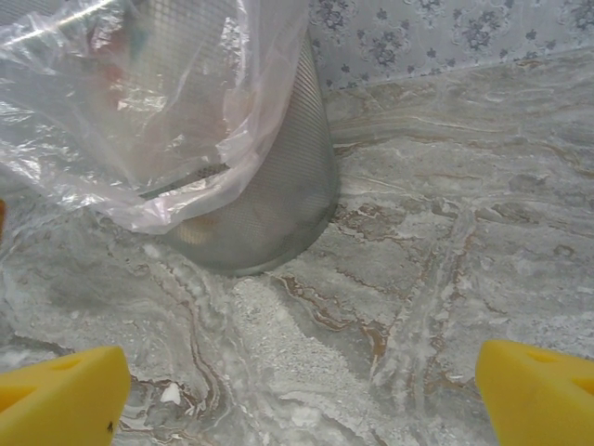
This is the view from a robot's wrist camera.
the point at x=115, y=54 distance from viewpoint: 0.160 m
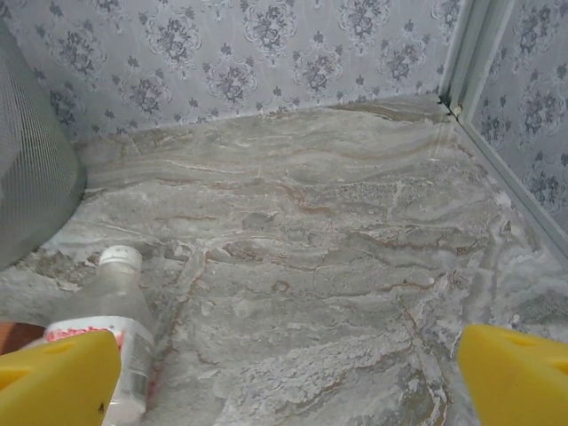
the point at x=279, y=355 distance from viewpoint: 0.252 m
